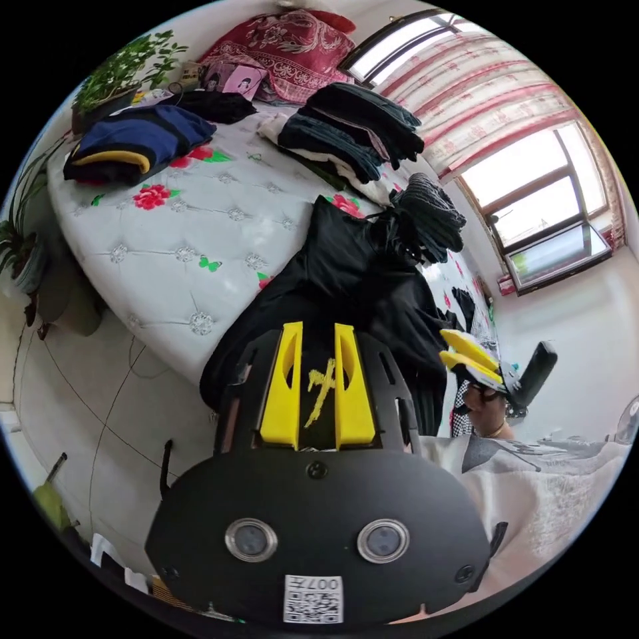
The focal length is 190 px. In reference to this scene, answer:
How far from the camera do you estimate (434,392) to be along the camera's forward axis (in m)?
0.564

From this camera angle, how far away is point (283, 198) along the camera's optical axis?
466 millimetres

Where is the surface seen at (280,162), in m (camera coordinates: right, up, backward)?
(-0.149, 0.579, -0.509)

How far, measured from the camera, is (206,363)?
271 millimetres

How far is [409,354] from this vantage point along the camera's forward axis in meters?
0.486

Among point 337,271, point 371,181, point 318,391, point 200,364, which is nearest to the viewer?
point 200,364

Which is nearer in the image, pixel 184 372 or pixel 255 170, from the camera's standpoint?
pixel 184 372

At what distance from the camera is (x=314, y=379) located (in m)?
0.348

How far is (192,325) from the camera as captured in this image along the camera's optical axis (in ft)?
0.892

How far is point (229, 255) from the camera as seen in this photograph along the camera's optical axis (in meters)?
0.343

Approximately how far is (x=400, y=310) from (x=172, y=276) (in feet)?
1.818

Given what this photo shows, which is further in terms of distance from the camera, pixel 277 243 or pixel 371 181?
pixel 371 181

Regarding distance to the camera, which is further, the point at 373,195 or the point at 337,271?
the point at 373,195

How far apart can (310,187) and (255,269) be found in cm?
41.4

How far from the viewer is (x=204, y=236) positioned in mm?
320

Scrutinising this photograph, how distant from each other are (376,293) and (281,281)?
258mm

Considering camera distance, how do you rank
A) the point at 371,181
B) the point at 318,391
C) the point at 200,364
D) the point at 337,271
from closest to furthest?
the point at 200,364 < the point at 318,391 < the point at 337,271 < the point at 371,181

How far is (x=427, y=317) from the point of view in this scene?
0.625 m

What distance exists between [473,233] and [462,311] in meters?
1.357

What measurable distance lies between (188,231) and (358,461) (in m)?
0.449

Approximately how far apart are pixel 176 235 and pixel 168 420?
1.109 m

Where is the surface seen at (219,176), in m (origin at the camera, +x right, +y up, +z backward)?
(-0.279, 0.403, -0.369)

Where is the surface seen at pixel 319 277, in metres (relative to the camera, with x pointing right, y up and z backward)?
(-0.007, 0.106, -0.415)
